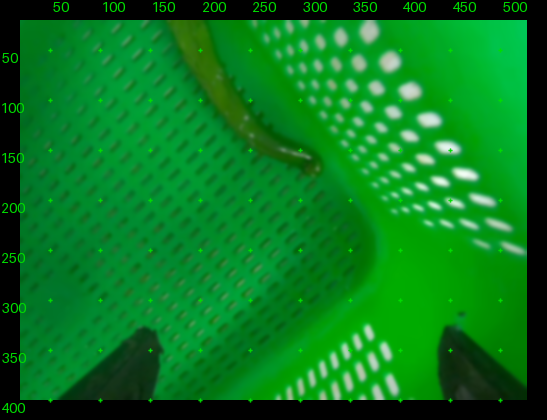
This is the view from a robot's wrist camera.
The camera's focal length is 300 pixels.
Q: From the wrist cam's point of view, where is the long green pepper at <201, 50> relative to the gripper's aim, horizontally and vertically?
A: Left: 0.037 m, up: 0.077 m
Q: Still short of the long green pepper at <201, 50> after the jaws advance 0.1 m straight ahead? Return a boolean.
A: False
